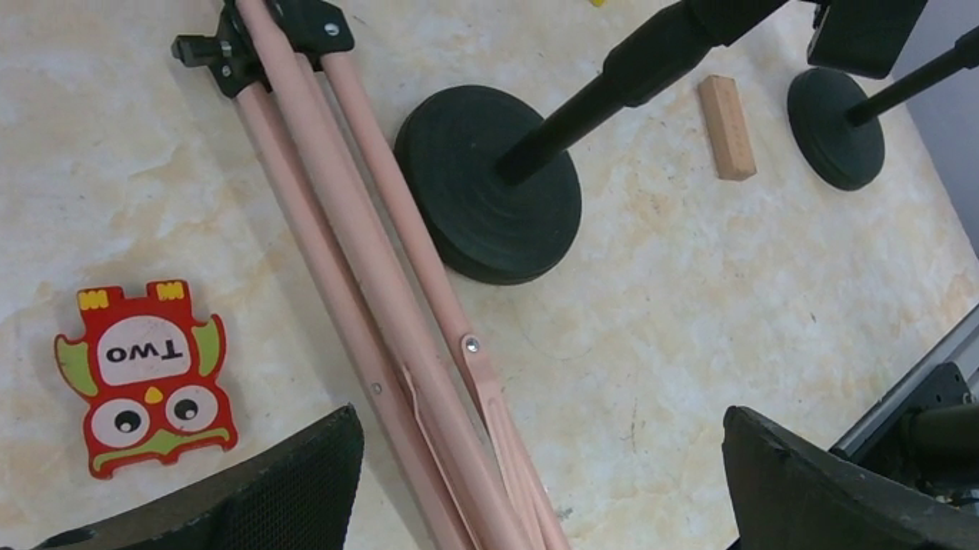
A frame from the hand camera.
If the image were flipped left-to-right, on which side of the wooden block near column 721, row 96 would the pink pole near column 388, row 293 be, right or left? Right.
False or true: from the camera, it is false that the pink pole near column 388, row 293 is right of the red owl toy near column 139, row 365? False.
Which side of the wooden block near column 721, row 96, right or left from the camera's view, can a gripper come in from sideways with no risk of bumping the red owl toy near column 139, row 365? Right.
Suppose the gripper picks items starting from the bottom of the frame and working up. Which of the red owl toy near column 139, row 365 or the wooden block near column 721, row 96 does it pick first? The red owl toy.
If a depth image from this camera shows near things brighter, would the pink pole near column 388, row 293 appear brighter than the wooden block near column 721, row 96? Yes.
